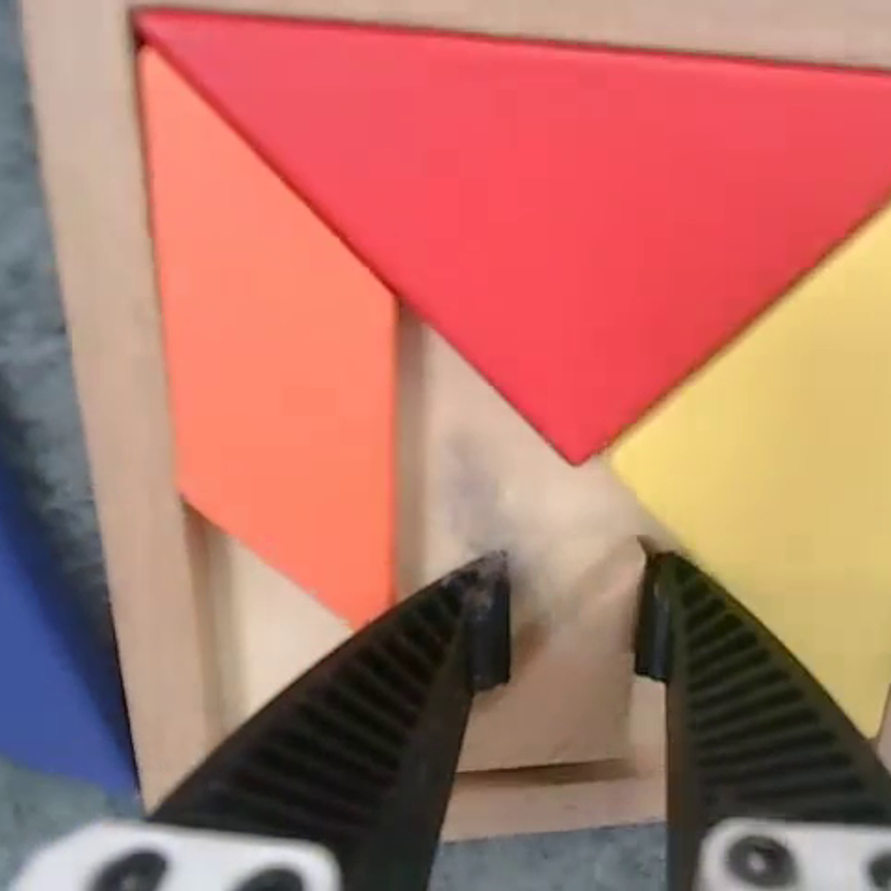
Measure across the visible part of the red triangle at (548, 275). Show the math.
Actual size ≈ 4.6 cm
Edges: (535, 426), (569, 47)
Apparent size = √((569 - 535)² + (426 - 47)²) = 381 px
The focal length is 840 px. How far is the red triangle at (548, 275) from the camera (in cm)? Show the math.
Distance from the camera = focal length · actual size / apparent size = 840 · 4.6 / 381 = 10.1 cm
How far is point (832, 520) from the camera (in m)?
0.127
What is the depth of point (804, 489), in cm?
12.4
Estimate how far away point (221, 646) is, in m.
0.122
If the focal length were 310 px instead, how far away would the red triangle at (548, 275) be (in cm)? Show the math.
Distance from the camera = focal length · actual size / apparent size = 310 · 4.6 / 381 = 3.7 cm
